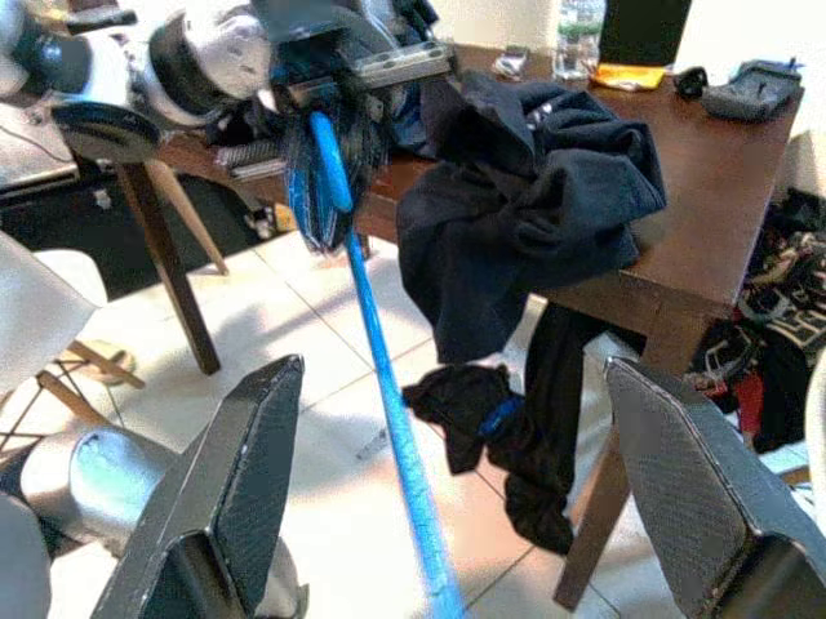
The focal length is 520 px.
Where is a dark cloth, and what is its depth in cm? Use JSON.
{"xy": [525, 209], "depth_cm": 43.8}
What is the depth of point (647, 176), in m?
0.466
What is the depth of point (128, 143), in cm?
33.4
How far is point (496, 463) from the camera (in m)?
1.067
